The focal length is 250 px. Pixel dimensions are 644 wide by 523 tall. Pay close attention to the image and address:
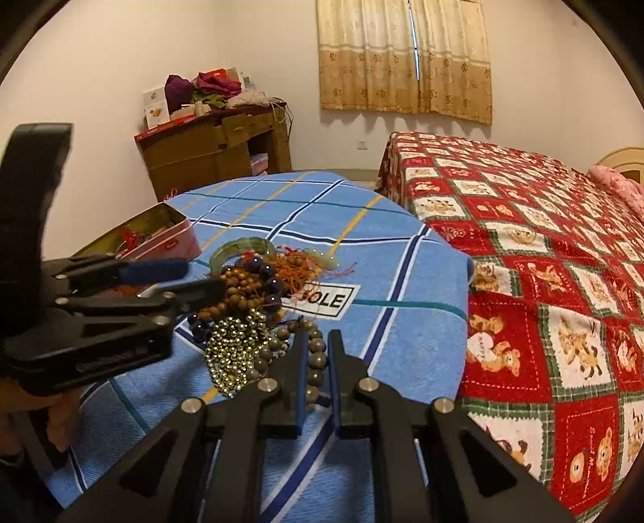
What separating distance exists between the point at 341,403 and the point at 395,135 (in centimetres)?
114.9

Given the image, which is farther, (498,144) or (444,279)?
(498,144)

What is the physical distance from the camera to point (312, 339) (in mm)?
122

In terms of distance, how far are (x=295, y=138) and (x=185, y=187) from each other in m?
1.228

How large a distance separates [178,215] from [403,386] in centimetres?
31.1

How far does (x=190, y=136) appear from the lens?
1.017m

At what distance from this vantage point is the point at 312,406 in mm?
111

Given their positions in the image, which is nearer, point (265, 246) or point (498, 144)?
point (265, 246)

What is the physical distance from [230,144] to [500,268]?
1273 millimetres

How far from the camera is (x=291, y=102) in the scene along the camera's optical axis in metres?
1.783

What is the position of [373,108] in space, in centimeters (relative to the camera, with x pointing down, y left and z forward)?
(-135.1, -48.3, 163.4)

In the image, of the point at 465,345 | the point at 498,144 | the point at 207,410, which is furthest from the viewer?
the point at 498,144

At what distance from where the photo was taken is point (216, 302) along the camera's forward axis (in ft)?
0.493

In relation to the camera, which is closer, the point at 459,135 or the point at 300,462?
the point at 300,462

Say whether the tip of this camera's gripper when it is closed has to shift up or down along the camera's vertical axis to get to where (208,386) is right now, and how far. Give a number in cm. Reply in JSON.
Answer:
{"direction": "down", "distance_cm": 3.5}

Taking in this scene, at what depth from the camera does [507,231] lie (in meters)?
0.227

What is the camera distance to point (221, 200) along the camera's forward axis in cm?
39.2

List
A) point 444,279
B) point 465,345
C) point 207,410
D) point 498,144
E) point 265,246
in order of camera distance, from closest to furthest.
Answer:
point 207,410
point 465,345
point 444,279
point 265,246
point 498,144

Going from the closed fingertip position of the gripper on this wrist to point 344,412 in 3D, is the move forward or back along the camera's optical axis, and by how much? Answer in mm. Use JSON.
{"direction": "back", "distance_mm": 60}

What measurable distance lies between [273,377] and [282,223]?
0.232 meters

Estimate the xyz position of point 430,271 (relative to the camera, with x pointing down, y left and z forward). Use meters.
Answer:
(-0.002, -0.085, 0.167)

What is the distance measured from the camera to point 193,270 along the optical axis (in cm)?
24.6

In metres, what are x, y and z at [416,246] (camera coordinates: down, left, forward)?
(-0.024, -0.084, 0.191)

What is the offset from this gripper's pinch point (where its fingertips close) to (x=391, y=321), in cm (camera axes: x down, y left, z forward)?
(-0.7, -4.7, 1.9)

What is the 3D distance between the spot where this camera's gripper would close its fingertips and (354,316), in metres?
0.043

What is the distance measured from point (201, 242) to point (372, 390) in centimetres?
28.7

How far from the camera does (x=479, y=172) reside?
44.2cm
